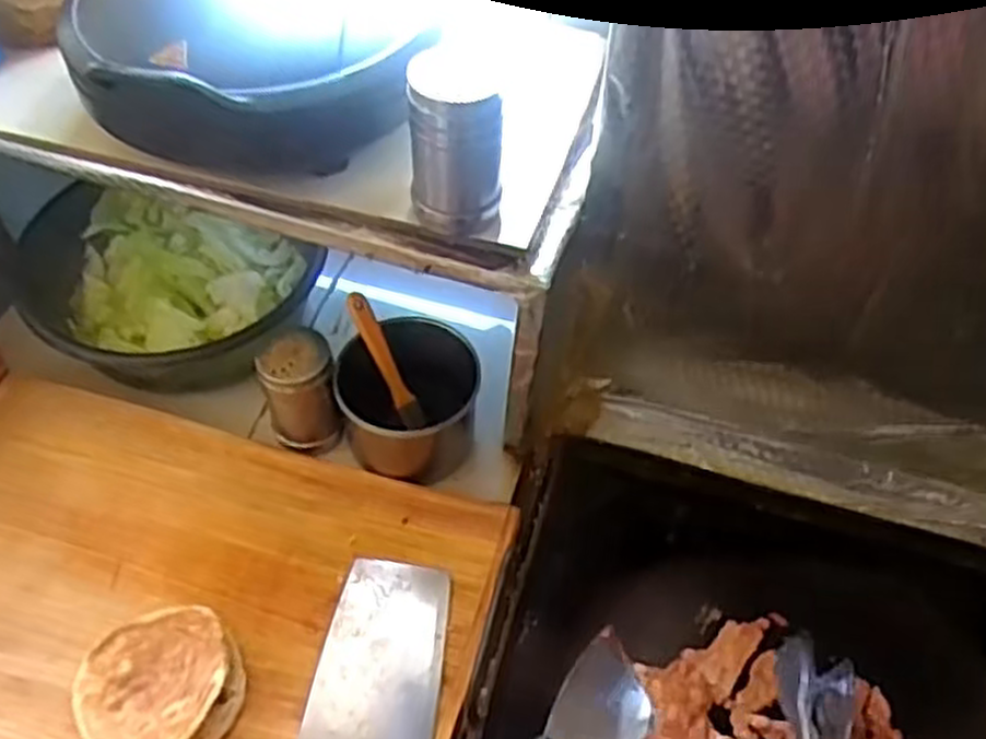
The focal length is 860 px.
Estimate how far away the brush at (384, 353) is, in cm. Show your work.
Edge pixels: (351, 293), (418, 428)
Physical size across the view ≈ 13.2 cm
Apparent size = sqrt((418 - 351)^2 + (428 - 293)^2) = 151 px
Depth = focal length * physical size / apparent size = 860 * 13.2 / 151 = 75.2 cm
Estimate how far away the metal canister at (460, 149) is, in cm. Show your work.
Edge pixels: (452, 42), (458, 232)
Physical size across the view ≈ 13.1 cm
Apparent size = sqrt((458 - 452)^2 + (232 - 42)^2) = 190 px
Depth = focal length * physical size / apparent size = 860 * 13.1 / 190 = 59.3 cm
